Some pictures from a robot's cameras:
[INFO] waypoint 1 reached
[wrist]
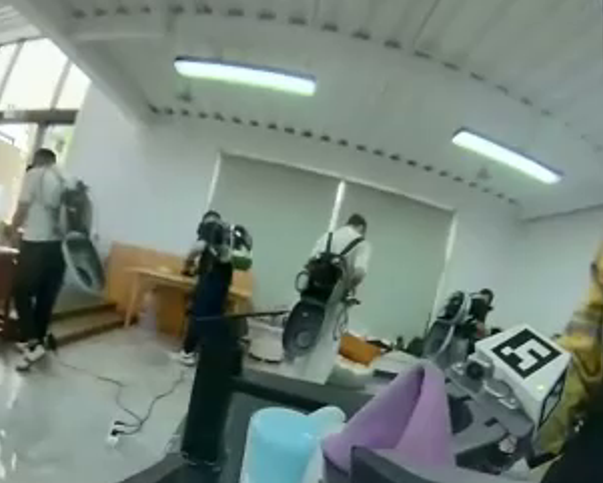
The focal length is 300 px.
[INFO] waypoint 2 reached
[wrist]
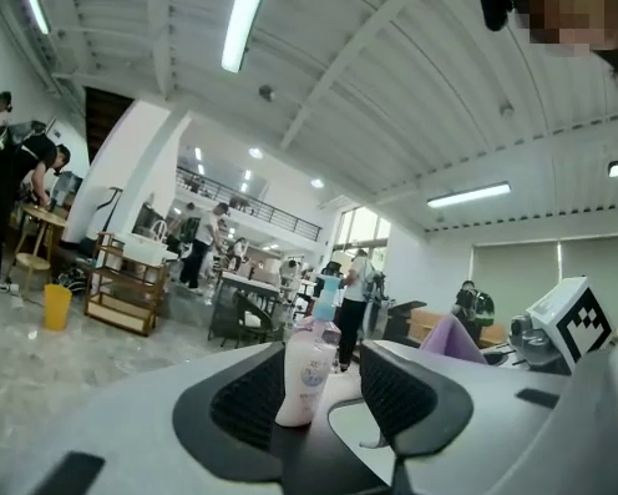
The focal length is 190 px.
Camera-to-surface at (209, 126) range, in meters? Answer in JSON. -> {"estimate_m": 2.35}
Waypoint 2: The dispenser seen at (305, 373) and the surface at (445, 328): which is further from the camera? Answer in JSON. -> {"estimate": "dispenser seen at (305, 373)"}
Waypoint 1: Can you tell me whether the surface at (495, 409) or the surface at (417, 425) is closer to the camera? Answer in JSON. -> {"estimate": "surface at (417, 425)"}
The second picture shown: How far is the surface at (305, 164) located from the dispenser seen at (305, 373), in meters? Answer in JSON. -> {"estimate_m": 2.98}
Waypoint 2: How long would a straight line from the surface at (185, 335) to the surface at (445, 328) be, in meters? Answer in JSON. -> {"estimate_m": 2.34}
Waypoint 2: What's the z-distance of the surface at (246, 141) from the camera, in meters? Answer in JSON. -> {"estimate_m": 2.54}
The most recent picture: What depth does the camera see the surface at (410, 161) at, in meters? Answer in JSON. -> {"estimate_m": 2.28}
